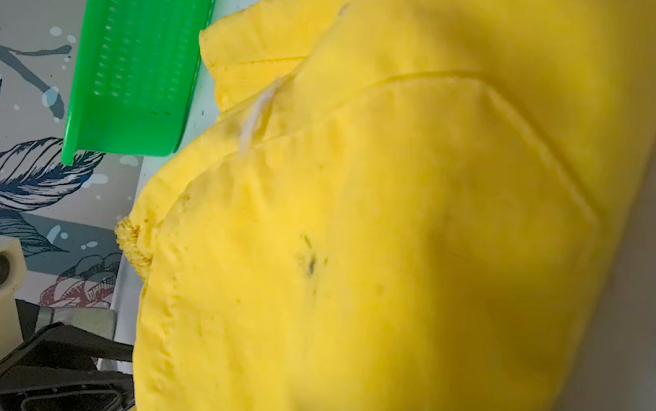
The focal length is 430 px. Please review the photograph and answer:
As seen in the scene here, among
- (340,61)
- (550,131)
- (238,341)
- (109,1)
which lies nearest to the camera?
(550,131)

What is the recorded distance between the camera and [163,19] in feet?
1.334

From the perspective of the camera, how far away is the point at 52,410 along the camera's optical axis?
0.243m

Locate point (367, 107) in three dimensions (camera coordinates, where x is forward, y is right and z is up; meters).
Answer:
(0.082, 0.007, 0.016)

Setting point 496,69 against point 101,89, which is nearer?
point 496,69

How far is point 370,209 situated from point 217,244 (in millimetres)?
78

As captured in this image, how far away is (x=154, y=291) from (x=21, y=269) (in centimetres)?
14.5

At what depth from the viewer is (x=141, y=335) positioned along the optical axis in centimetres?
17.1

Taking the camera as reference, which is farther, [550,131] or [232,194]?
[232,194]

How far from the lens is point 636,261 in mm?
76

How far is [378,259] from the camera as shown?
0.075 metres

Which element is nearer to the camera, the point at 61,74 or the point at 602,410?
the point at 602,410

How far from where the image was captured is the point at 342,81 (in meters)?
0.095

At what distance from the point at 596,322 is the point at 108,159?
0.753m

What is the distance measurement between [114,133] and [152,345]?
0.293 metres

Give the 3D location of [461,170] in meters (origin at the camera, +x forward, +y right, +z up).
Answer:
(0.072, 0.022, 0.005)

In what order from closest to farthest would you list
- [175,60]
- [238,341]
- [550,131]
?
[550,131]
[238,341]
[175,60]

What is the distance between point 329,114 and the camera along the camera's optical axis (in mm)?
97

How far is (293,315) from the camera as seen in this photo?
11.1 centimetres

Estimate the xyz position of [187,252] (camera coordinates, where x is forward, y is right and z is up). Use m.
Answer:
(0.157, -0.052, -0.017)

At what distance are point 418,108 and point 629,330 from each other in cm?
5.2

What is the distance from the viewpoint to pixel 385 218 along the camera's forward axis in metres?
0.076

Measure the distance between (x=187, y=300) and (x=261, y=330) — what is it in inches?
1.83
